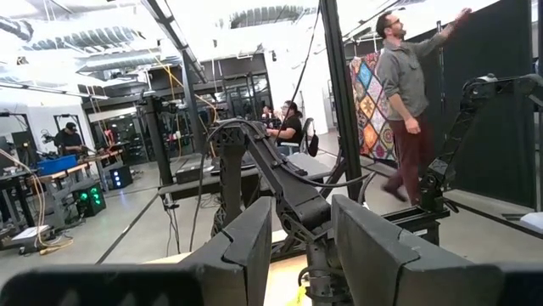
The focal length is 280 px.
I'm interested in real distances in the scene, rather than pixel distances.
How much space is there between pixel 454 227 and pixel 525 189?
708 millimetres

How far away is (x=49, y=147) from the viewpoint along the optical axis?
15.104ft

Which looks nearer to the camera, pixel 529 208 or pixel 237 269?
pixel 237 269

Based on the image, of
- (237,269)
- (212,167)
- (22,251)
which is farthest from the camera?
(22,251)

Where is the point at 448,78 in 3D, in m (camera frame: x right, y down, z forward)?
(1.750, -0.772, 2.728)

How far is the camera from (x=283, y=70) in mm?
5335

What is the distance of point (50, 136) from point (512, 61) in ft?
20.425

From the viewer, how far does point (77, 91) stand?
498.1cm

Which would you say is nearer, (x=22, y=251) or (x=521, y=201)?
(x=521, y=201)

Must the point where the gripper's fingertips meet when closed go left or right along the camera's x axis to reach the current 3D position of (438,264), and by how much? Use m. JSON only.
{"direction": "right", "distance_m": 0.023}

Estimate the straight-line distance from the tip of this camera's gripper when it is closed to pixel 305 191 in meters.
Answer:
0.344

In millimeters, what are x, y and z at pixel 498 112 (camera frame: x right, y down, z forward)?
(1967, -377, 2378)

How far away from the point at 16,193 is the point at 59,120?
5.658 feet

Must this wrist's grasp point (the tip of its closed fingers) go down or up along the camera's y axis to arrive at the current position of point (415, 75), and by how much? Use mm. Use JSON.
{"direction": "up", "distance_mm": 680}

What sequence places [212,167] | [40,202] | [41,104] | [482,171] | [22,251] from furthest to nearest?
[41,104] → [40,202] → [22,251] → [482,171] → [212,167]

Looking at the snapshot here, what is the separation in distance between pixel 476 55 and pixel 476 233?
1.553m

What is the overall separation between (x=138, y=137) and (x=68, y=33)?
2.103m

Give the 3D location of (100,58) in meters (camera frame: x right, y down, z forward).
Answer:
(-3.022, -1.699, 4.746)

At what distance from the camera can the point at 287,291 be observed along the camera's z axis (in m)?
0.609

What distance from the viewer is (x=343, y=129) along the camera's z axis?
0.718 metres

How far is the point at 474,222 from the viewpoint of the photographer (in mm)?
2258

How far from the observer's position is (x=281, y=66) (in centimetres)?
531.7

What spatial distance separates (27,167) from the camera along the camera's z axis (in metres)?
3.494

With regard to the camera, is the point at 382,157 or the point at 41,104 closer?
the point at 382,157

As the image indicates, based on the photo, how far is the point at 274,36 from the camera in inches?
201.66

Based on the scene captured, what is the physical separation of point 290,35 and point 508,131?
12.953ft

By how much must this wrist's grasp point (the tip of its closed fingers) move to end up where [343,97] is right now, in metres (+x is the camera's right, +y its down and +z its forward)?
(0.167, -0.168, 0.589)
